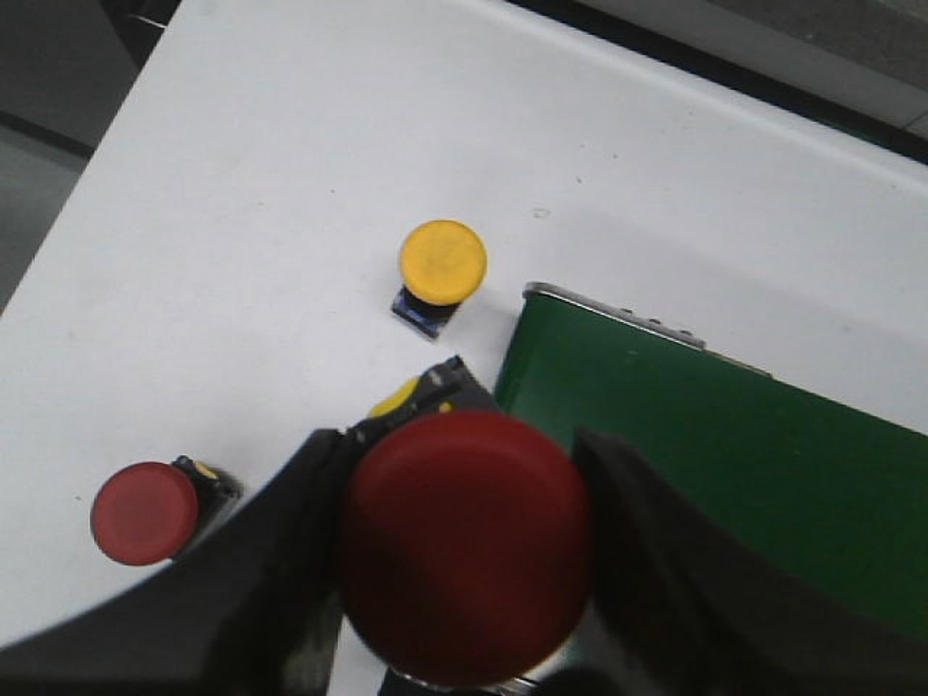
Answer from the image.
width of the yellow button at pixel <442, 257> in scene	4 cm
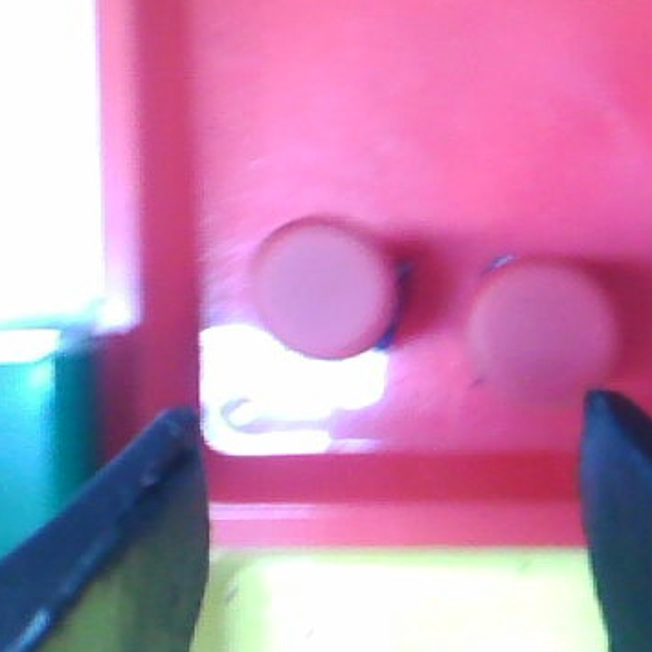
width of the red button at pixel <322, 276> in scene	4 cm
